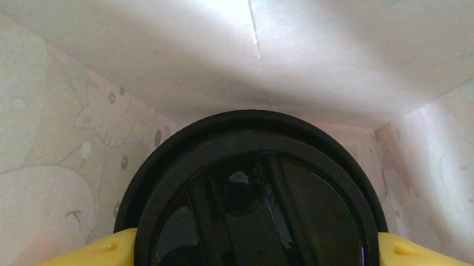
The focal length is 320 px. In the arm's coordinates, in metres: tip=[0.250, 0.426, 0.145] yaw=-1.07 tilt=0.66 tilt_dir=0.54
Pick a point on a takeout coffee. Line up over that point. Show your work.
Takeout coffee: at (253, 201)
Spot straight below the gripper: (256, 250)
Gap right in the picture ≈ 0.000 m
Gap up in the picture ≈ 0.015 m
Picture right, in the arm's axes = (cos(yaw), sin(yaw)) = (cos(-1.07), sin(-1.07)) = (0.480, -0.877)
Picture up, in the arm's axes = (-sin(yaw), cos(yaw)) = (0.877, 0.480)
Move = gap right · picture right + gap up · picture up = 0.000 · (0.480, -0.877) + 0.015 · (0.877, 0.480) = (0.013, 0.007) m
New position = tip + move = (0.250, 0.426) + (0.013, 0.007) = (0.263, 0.433) m
Length of the move = √(0.013² + 0.007²) = 0.015 m
Lined up before moving (within 0.02 m)? 0.015 < 0.02, so yes
